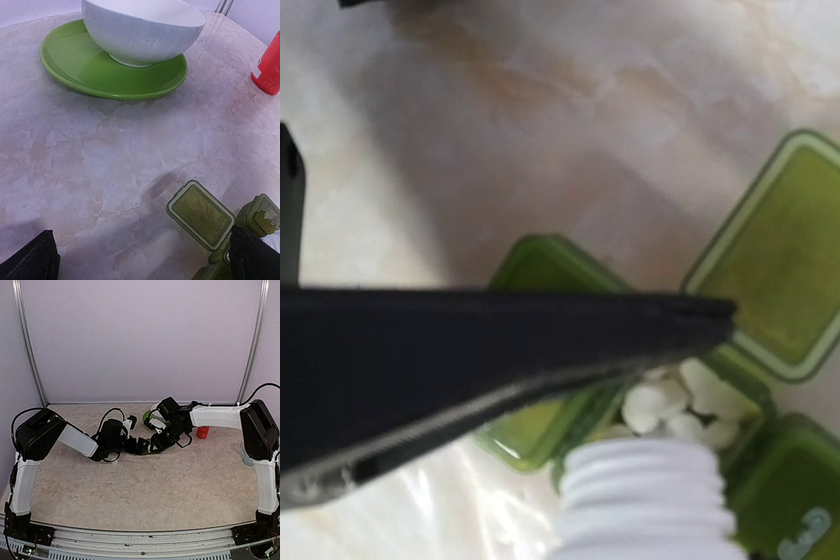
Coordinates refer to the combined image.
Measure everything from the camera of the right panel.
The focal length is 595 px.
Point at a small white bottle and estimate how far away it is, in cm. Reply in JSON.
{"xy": [641, 502], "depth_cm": 8.1}
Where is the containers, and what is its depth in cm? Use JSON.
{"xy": [798, 489], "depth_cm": 9.7}
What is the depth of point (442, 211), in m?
0.139
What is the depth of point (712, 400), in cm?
10.2
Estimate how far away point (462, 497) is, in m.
0.138
